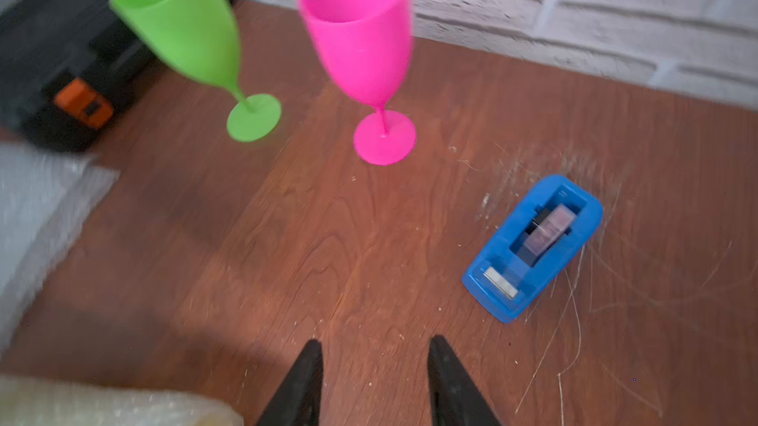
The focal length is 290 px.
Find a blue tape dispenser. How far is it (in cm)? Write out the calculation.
Location: (553, 223)
Edge pixels: (482, 305), (581, 188)
Size in the image = sqrt((581 - 482)**2 + (305 - 188)**2) = 153 px
True size ~ 12.1 cm
Distance = focal length * true size / size in the image = 290 * 12.1 / 153 = 22.9 cm
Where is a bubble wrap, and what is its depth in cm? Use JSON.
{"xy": [39, 192], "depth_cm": 36.5}
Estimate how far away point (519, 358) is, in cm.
23.4
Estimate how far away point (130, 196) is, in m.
0.362
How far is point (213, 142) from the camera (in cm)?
38.2
